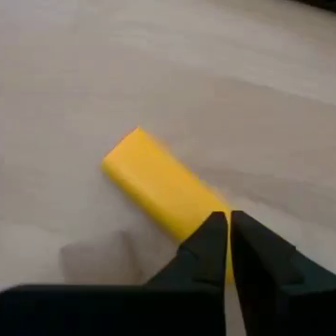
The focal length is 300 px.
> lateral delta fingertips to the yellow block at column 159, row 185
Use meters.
left: 0.028
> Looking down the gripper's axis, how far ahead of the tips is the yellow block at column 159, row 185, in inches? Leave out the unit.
0.8
